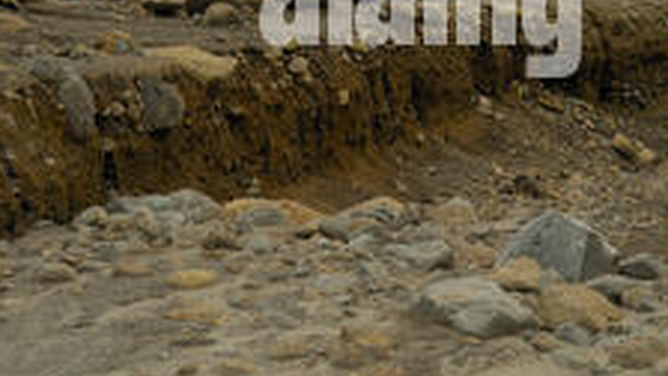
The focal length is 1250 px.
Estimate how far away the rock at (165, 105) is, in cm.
580.5
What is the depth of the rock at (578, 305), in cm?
373.7
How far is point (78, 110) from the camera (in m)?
5.422
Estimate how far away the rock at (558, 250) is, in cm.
428.9
